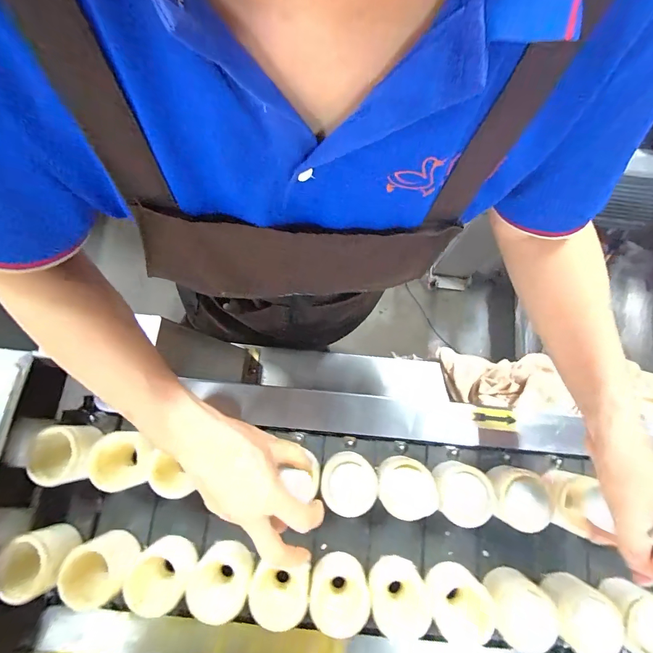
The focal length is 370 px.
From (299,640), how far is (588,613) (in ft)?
0.996

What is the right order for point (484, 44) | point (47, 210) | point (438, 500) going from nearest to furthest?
point (484, 44)
point (47, 210)
point (438, 500)

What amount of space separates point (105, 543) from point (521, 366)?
0.719 metres

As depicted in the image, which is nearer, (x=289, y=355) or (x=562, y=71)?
(x=562, y=71)

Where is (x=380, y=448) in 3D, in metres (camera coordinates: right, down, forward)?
(0.067, 0.151, 0.453)

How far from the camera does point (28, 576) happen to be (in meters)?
0.378

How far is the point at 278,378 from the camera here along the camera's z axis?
0.724 m

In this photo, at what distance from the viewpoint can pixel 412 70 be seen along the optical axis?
0.514ft

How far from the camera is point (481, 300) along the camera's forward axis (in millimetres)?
1498

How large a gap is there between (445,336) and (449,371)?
2.665 ft

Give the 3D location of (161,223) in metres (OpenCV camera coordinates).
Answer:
(-0.108, -0.068, 0.240)

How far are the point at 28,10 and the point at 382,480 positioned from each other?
0.427m

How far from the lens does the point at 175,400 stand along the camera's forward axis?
1.018 ft

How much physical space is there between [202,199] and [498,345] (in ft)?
4.689

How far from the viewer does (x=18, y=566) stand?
0.376m

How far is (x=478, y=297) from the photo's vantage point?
1505mm

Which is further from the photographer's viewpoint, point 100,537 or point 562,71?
point 100,537

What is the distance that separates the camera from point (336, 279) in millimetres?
333

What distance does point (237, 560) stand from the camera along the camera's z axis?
0.405 meters

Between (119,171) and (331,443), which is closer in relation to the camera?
(119,171)

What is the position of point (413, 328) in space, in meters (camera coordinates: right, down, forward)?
(0.365, 0.009, 1.531)

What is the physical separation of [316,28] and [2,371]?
667 mm

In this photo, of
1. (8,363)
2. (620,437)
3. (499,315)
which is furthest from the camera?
(499,315)
